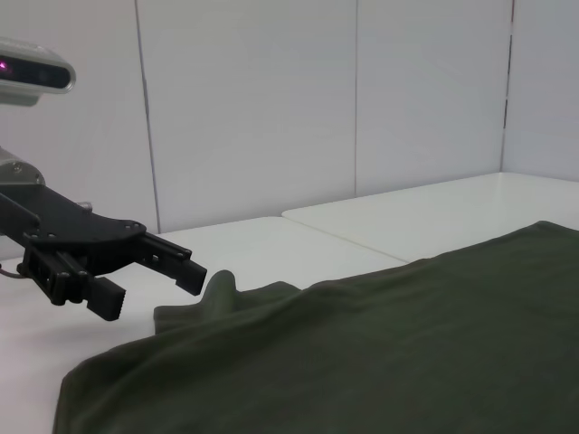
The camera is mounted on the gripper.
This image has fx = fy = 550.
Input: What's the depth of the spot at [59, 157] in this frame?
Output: 75.6 centimetres
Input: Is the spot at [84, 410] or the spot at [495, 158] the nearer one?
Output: the spot at [84, 410]
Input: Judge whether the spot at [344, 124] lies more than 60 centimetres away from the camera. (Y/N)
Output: Y
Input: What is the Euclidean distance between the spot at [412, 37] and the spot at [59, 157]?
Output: 66.8 centimetres
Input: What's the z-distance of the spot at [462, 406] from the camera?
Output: 36.7 centimetres
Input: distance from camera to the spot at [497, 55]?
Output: 117.0 centimetres
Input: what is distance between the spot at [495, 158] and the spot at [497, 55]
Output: 22.2 centimetres
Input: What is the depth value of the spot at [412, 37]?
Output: 104.5 centimetres
